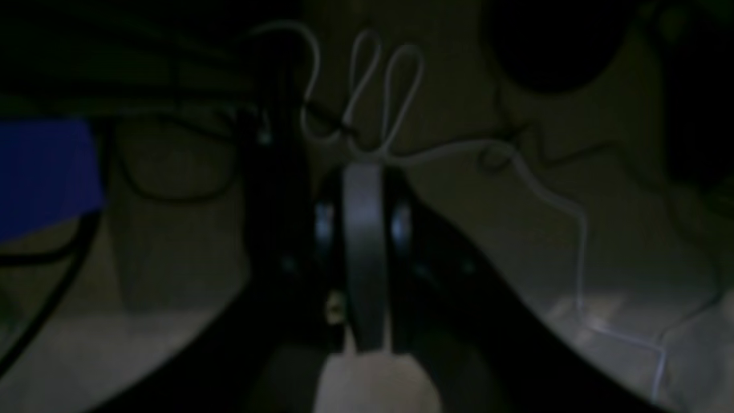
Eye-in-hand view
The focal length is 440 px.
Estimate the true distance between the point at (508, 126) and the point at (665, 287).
302 millimeters.

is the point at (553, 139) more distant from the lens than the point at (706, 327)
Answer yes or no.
No.

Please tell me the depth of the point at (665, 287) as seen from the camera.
540 millimeters.

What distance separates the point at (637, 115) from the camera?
487 millimeters.

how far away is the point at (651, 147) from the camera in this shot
497 millimeters.

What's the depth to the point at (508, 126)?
473 millimeters.

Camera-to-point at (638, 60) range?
473 millimeters.

